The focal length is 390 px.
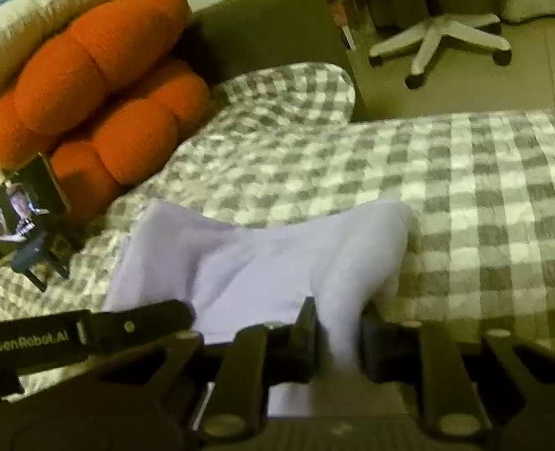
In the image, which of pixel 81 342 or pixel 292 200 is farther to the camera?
pixel 292 200

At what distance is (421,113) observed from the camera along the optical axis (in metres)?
1.08

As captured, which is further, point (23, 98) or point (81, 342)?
point (23, 98)

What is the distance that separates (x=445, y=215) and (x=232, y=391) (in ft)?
0.67

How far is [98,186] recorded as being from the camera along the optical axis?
46.6 cm

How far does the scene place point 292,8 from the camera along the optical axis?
21.45 inches

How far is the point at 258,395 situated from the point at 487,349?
5.0 centimetres

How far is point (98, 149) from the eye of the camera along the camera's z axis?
477 mm

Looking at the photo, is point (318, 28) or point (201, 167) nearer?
point (201, 167)

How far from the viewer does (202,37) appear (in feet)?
1.89

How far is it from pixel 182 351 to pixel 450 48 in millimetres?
1569

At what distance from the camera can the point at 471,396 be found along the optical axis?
0.195 ft

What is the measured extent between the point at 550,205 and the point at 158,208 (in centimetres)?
23.4

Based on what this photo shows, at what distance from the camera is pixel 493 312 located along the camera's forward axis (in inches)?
6.81

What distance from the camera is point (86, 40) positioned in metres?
0.42

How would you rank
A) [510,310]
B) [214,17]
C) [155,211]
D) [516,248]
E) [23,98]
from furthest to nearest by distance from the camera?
[214,17] > [23,98] > [155,211] > [516,248] > [510,310]

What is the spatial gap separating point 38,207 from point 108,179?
10.2 centimetres

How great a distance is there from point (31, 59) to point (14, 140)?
109mm

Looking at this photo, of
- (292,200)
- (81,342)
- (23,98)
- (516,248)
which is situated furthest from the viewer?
(23,98)

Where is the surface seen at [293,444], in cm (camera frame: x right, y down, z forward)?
(0.1, 3.3, 5.3)

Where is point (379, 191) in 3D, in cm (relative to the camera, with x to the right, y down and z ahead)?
(7.3, -2.4, 27.8)

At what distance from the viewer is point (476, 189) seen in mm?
236

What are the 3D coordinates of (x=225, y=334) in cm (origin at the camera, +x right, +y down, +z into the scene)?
(-2.5, 4.9, 17.6)
